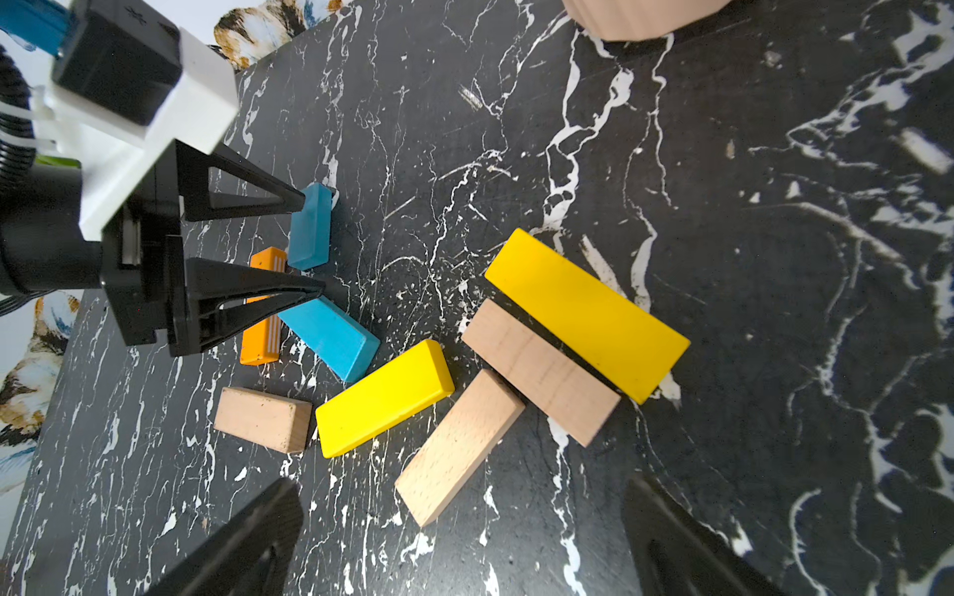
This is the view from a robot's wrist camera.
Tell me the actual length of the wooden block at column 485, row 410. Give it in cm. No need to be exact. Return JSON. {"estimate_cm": 8}
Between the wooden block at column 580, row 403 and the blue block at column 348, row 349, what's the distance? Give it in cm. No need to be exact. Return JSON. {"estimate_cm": 14}
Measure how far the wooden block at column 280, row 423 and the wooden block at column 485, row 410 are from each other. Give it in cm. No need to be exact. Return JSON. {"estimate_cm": 15}
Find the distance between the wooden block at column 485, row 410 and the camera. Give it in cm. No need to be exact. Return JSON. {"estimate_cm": 16}
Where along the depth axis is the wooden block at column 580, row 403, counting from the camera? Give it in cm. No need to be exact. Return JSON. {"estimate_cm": 14}
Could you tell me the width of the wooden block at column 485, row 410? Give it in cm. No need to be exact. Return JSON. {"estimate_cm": 3}
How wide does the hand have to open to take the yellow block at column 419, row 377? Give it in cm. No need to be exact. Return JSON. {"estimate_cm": 3}
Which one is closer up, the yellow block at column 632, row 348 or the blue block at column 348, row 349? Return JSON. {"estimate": "yellow block"}
